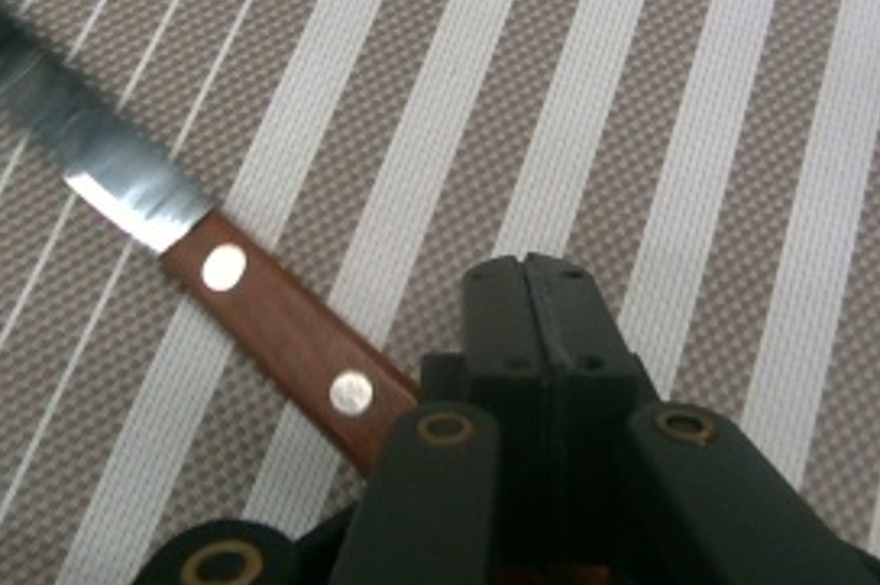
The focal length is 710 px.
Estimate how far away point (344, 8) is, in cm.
12.8
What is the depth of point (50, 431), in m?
0.110
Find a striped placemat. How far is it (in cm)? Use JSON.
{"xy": [464, 75], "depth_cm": 12.5}
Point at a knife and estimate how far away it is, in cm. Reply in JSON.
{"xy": [334, 376], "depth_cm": 10.9}
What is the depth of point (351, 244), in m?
0.117
